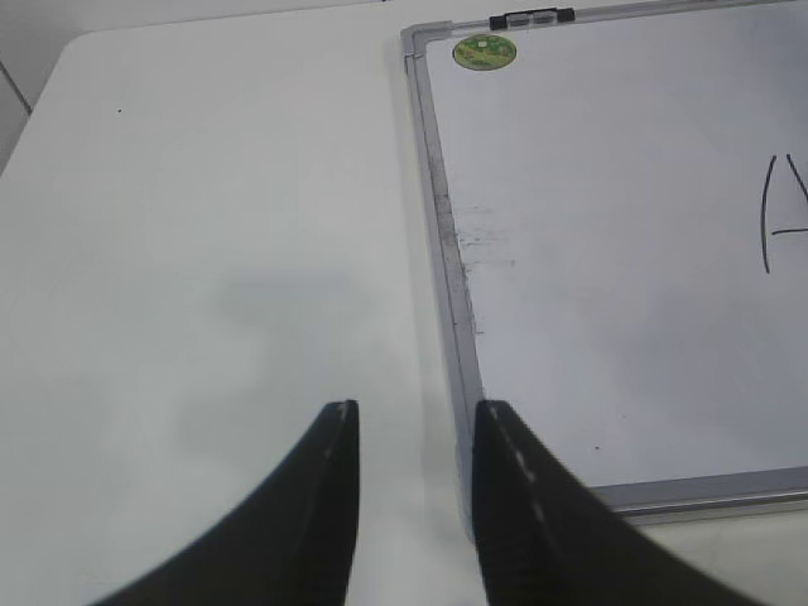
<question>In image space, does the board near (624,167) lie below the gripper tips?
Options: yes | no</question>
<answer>no</answer>
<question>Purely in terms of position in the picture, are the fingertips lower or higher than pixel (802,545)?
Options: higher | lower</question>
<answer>higher</answer>
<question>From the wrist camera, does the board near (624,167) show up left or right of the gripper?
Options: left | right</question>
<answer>right</answer>
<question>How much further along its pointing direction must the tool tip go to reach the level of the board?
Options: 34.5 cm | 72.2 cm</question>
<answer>34.5 cm</answer>
